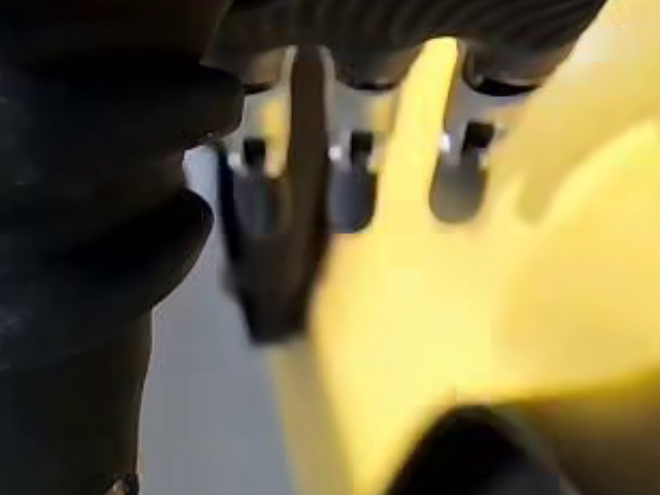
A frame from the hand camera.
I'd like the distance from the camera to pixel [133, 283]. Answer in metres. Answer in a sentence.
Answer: In camera coordinates, pixel [133, 283] has a depth of 0.064 metres.
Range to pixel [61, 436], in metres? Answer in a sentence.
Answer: The z-distance from the camera to pixel [61, 436] is 0.068 metres.
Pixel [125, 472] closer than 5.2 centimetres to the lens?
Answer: No.
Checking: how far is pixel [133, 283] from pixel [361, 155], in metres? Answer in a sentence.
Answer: The estimated distance from pixel [361, 155] to pixel [133, 283] is 0.112 metres.
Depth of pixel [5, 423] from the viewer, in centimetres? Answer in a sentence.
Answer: Pixel [5, 423] sits 6.3 centimetres from the camera.
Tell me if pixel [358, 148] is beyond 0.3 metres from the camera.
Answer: No.
